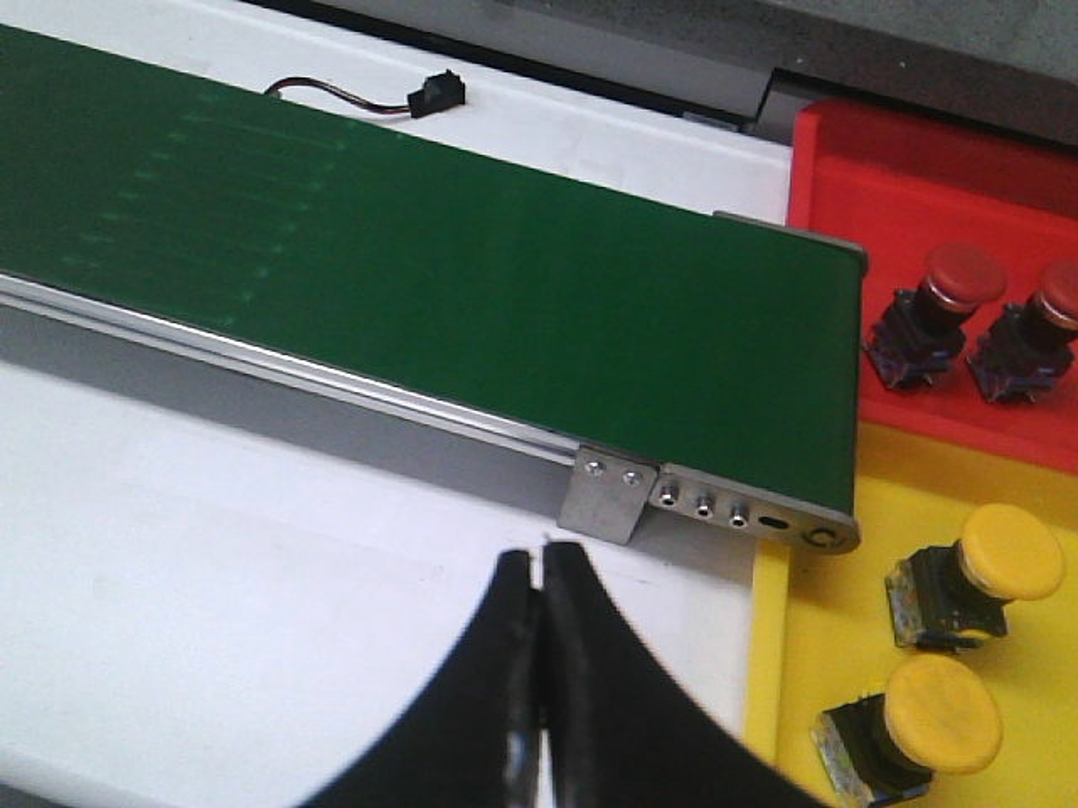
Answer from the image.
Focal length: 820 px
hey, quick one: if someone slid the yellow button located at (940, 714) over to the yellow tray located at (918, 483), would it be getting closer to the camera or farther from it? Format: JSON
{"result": "farther"}
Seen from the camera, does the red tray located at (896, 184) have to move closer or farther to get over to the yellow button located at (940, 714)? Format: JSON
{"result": "closer"}
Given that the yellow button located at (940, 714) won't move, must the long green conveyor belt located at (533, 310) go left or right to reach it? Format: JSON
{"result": "right"}
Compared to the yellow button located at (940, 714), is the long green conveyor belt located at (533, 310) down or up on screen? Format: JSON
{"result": "up"}
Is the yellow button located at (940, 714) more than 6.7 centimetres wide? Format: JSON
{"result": false}
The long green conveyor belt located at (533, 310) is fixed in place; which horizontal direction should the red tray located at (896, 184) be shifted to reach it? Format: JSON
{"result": "left"}
